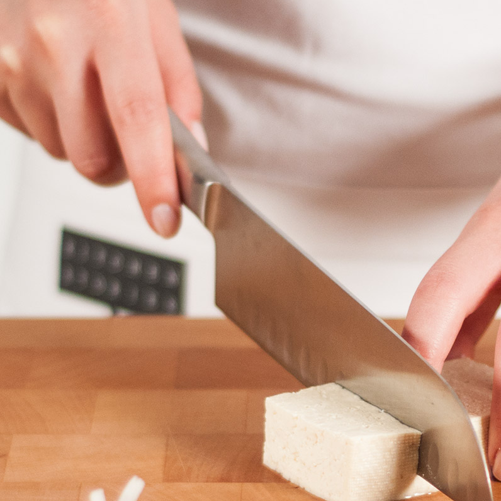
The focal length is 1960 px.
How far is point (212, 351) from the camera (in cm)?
82.7
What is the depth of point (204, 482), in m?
0.740
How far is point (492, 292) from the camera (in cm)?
74.9
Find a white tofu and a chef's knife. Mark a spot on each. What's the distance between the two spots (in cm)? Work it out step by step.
White tofu: at (360, 439), depth ≈ 71.0 cm
Chef's knife: at (329, 330), depth ≈ 74.6 cm
Offset across the image ≈ 4.3 cm
Depth offset = 74.6 − 71.0 = 3.6 cm
Distance = √(offset across the image² + depth offset²) = √(4.3² + 3.6²) = 5.6 cm
